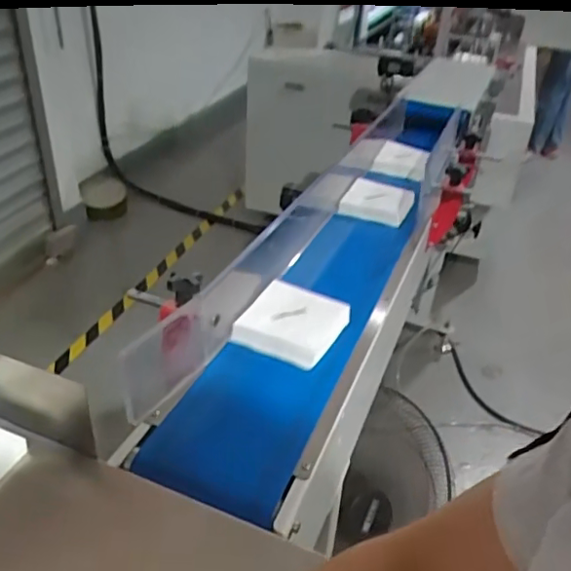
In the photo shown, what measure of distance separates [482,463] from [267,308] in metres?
1.234

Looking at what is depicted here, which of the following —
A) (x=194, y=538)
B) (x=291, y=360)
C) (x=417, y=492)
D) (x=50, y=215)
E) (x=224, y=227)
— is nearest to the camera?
(x=194, y=538)

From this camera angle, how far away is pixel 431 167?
44.24 inches

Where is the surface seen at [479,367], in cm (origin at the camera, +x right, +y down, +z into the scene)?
(66.0, 28.0, 197.7)

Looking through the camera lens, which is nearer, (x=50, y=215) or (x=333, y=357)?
(x=333, y=357)

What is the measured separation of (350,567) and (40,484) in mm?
322

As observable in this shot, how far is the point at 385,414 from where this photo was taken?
1177mm

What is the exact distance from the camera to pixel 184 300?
0.702m

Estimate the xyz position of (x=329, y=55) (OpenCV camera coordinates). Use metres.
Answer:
(0.161, -0.835, 2.108)

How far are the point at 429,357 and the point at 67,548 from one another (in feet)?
5.641

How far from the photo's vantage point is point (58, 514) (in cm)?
51.8

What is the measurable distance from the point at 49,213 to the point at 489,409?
68.60 inches

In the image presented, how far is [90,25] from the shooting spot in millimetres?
2457

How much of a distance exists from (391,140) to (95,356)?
1.159 m

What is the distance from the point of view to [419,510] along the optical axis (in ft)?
4.181

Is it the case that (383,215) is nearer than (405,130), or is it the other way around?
(383,215)

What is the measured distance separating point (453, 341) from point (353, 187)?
113.7 cm

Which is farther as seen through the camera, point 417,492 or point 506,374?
point 506,374

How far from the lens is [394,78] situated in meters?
1.947

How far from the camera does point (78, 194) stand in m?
2.664

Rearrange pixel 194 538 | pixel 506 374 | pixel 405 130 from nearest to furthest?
pixel 194 538 → pixel 405 130 → pixel 506 374

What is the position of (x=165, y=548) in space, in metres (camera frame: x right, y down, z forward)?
(-0.108, 0.236, 0.524)

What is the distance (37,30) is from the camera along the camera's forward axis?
2.151m
